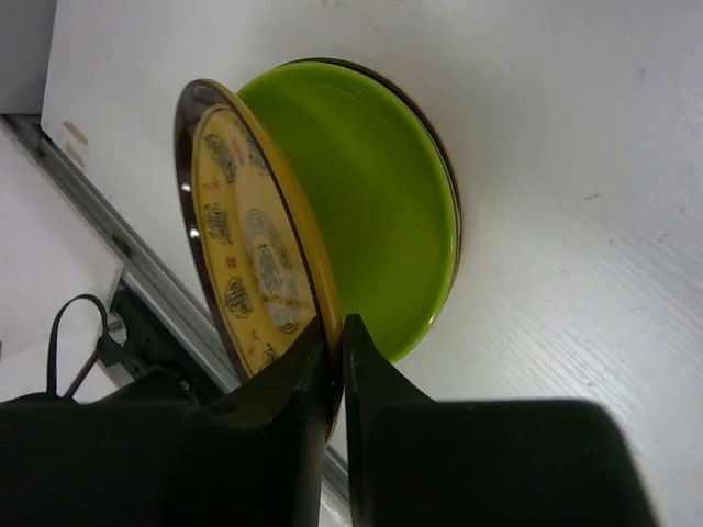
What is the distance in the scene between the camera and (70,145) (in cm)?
33.7

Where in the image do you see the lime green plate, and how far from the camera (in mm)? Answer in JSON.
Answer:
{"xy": [383, 208], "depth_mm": 193}

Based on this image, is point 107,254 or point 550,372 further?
point 107,254

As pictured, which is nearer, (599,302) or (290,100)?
(599,302)

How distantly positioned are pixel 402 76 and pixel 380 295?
0.10 m

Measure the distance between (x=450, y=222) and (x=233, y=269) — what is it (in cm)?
11.1

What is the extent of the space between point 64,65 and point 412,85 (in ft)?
0.91

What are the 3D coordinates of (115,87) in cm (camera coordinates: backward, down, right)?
(-29.2, -12.2, -16.2)

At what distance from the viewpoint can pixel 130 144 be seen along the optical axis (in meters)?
0.30

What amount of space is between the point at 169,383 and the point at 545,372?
26.2 centimetres

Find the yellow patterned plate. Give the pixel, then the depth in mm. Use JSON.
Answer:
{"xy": [246, 253], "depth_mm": 209}

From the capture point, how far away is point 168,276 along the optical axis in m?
0.32

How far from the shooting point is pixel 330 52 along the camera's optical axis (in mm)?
207

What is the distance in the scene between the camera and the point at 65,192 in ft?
1.17

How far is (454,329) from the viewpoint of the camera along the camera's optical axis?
214mm

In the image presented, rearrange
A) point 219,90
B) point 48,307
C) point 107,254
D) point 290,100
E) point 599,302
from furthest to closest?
point 48,307, point 107,254, point 290,100, point 599,302, point 219,90

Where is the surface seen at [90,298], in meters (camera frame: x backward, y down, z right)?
(-0.353, 0.026, -0.216)

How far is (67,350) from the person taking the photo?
0.42 m

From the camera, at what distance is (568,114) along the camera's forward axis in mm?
165
